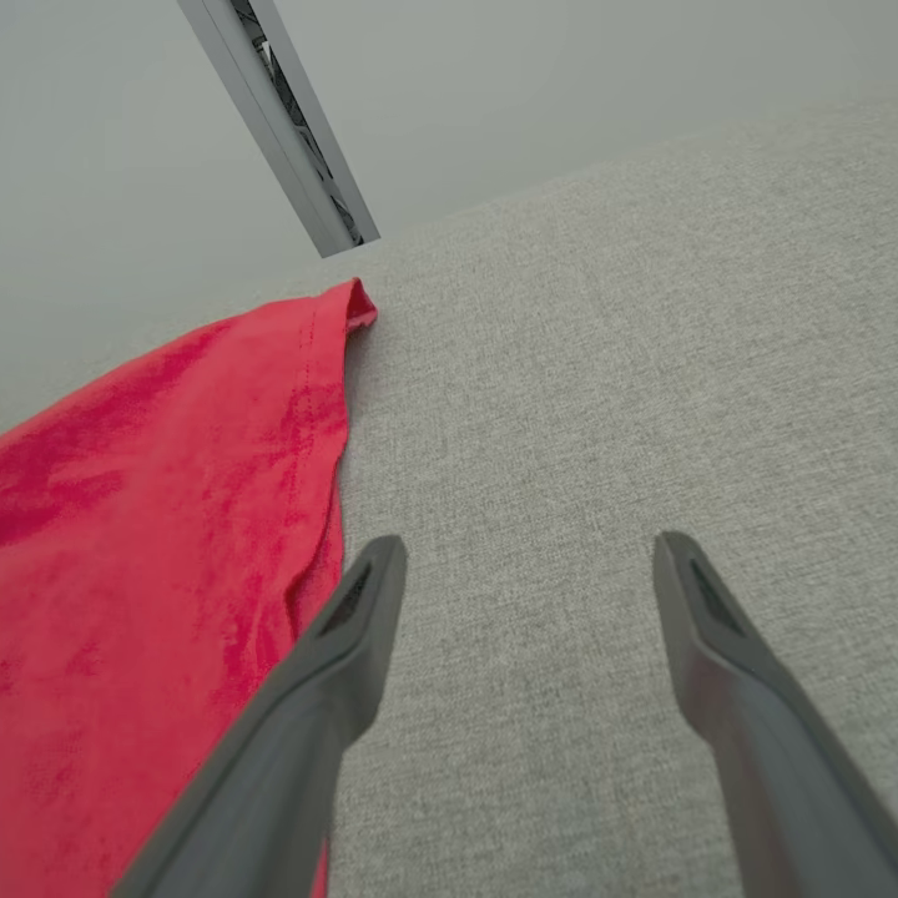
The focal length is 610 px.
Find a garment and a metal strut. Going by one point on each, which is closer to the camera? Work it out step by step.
Garment: pixel (97, 561), depth ~ 18.2 cm
Metal strut: pixel (284, 125), depth ~ 54.2 cm
Compare the depths: 18.2 < 54.2
Closer to the camera: garment
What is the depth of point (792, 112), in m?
0.322
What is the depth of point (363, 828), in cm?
12.6
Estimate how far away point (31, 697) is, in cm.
15.5
